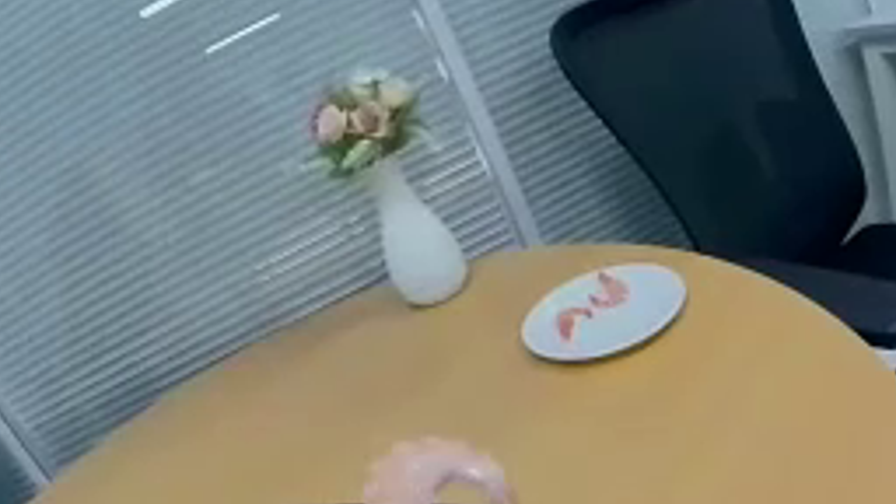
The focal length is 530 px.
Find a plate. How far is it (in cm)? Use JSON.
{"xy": [607, 313], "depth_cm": 47.5}
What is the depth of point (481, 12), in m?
0.886
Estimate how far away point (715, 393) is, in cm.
32.3
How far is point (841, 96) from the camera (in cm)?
103.3
